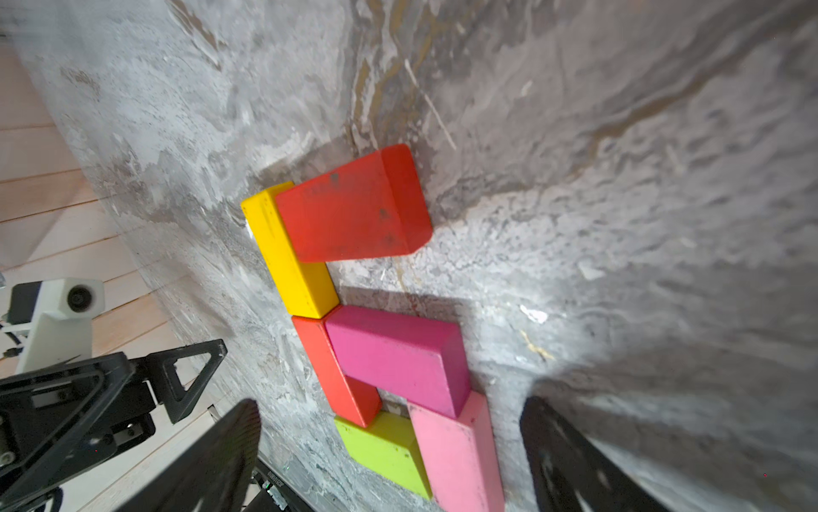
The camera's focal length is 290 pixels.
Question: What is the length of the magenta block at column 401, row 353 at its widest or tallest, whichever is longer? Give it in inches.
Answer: roughly 2.6 inches

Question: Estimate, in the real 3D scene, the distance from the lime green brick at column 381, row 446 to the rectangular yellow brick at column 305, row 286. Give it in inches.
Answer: roughly 3.5 inches

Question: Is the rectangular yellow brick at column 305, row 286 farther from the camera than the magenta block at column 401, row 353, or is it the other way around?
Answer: the rectangular yellow brick

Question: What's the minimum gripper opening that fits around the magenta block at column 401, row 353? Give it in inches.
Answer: roughly 1.3 inches

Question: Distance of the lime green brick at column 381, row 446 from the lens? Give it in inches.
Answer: roughly 5.8 inches

